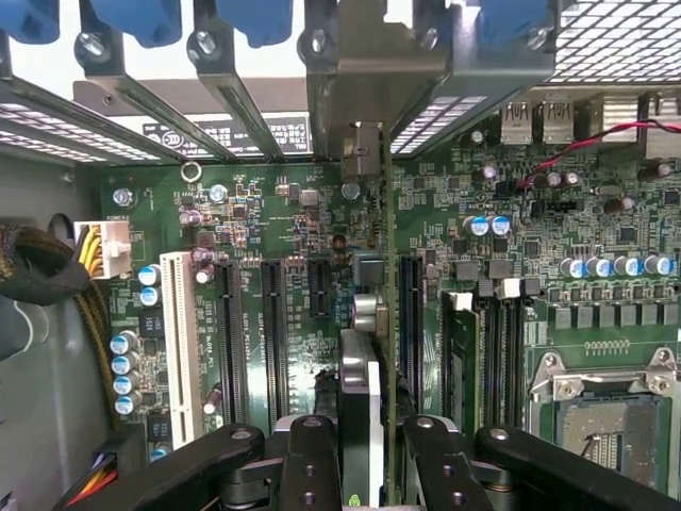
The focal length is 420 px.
measured depth of pixel x=213, y=418:
0.191 m
the green motherboard at x=297, y=319 depth:
0.191 m
front-most of pixel x=594, y=61, pixel x=424, y=442:
pixel x=424, y=442
direct distance the gpu at x=360, y=409–pixel x=612, y=179:
0.163 m
camera range to the gpu at x=360, y=409:
0.116 m
pixel x=187, y=89 distance from viewpoint:
0.088 m
camera depth of pixel x=612, y=179:
0.192 m
estimated depth of pixel x=20, y=294:
0.126 m
